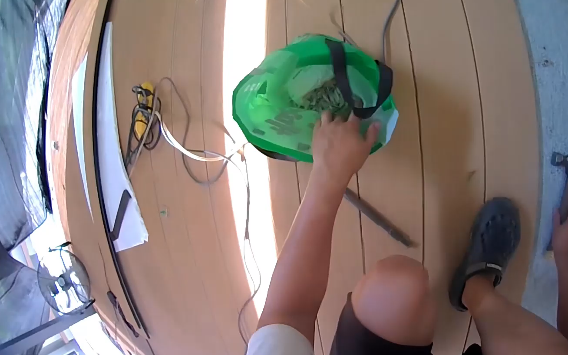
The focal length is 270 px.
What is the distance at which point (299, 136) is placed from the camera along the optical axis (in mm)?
513

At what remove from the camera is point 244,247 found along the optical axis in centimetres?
77.5

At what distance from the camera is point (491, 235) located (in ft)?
1.425

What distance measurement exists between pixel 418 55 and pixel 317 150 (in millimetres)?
337

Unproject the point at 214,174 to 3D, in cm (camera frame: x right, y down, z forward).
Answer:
(-21.0, -0.6, 78.3)

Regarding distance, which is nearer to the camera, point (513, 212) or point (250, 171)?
point (513, 212)

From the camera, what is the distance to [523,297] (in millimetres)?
461

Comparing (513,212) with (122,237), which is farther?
(122,237)

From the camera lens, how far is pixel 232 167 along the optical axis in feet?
2.461

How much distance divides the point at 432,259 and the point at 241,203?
0.529 meters

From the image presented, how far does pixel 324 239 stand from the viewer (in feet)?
1.289

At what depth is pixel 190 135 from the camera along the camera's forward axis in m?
0.804

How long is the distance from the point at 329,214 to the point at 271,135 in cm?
19.5

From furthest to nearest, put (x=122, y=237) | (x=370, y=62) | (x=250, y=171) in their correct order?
(x=122, y=237) > (x=250, y=171) > (x=370, y=62)

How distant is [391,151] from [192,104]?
0.603 meters

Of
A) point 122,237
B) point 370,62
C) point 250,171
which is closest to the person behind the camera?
point 370,62

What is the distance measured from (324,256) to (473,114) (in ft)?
1.449

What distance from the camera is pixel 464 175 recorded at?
1.621 ft

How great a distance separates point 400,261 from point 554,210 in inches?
18.84

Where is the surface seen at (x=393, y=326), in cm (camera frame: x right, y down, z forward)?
(14.8, 22.3, 32.4)

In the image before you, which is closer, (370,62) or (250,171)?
(370,62)

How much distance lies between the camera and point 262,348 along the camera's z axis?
27.6 cm

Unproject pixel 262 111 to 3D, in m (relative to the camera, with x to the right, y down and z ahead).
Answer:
(-0.047, -0.134, 0.543)
